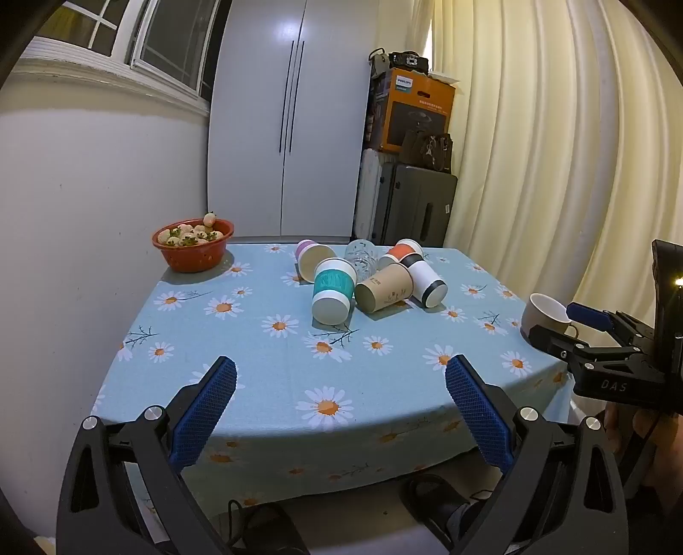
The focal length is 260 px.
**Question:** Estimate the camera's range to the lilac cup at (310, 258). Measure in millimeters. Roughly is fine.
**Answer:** 481 millimeters

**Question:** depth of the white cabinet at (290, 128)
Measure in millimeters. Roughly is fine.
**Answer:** 1426 millimeters

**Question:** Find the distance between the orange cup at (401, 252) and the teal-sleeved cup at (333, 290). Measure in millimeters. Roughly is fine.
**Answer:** 227 millimeters

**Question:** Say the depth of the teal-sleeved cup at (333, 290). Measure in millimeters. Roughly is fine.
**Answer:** 377 millimeters

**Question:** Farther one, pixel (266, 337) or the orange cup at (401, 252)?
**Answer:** the orange cup at (401, 252)

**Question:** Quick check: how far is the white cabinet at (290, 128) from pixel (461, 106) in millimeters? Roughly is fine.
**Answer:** 1061 millimeters

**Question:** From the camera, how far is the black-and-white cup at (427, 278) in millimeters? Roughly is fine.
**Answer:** 455 millimeters

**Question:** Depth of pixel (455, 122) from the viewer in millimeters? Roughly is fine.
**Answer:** 1266 millimeters

